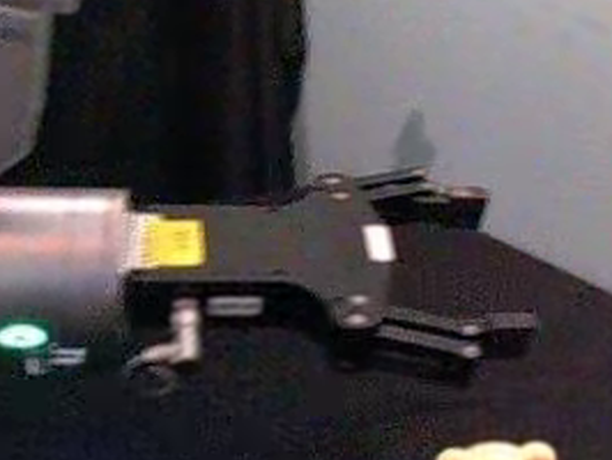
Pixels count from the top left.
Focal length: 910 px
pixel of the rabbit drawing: Not visible.
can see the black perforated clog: No.
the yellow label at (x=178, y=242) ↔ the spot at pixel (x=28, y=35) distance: 10.2 cm.
